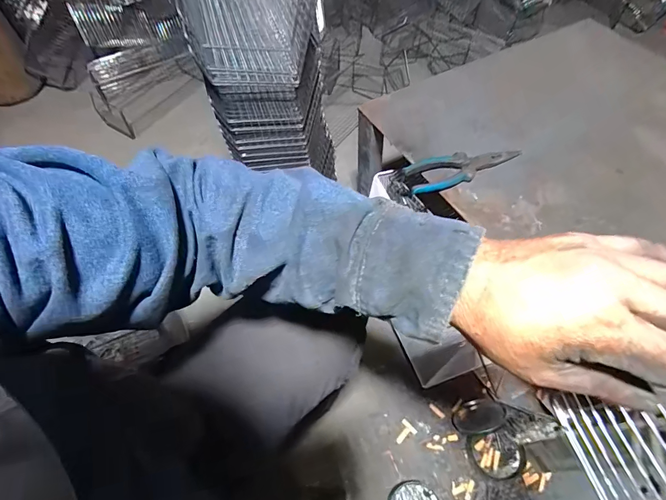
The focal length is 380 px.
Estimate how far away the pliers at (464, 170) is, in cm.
59.3
